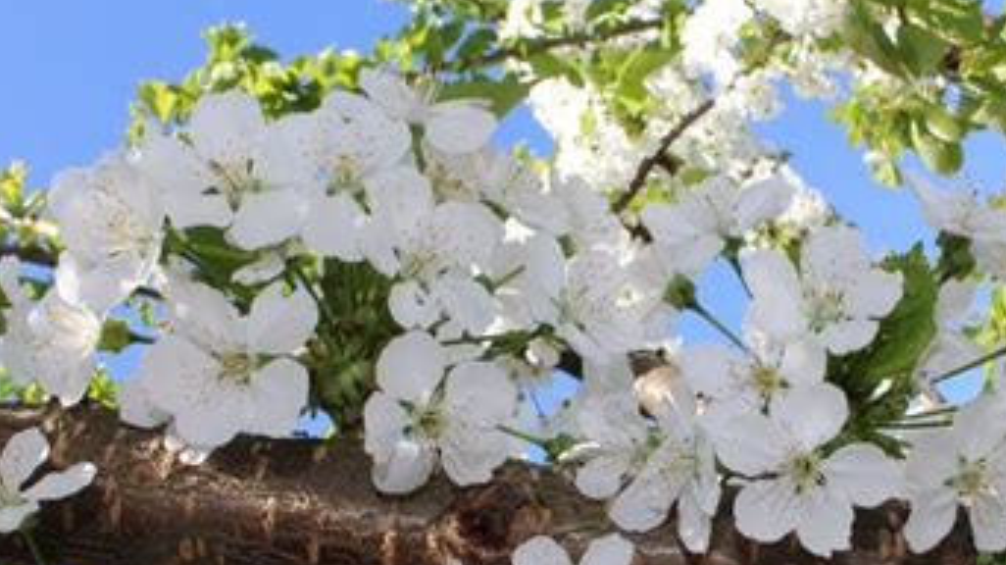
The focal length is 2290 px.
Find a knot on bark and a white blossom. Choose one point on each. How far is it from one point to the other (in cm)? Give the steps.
Knot on bark: pixel (486, 525), depth ≈ 42.1 cm
White blossom: pixel (801, 469), depth ≈ 39.9 cm
Gap across the image ≈ 5.7 cm
Depth gap = 42.1 - 39.9 = 2.2 cm
Total distance = √(gap across the image² + depth gap²) = √(5.7² + 2.2²) = 6.1 cm
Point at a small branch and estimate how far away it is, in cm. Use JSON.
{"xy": [660, 154], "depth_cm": 97.6}
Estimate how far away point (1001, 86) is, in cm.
76.4
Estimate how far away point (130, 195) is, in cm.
41.8
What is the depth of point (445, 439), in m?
0.422
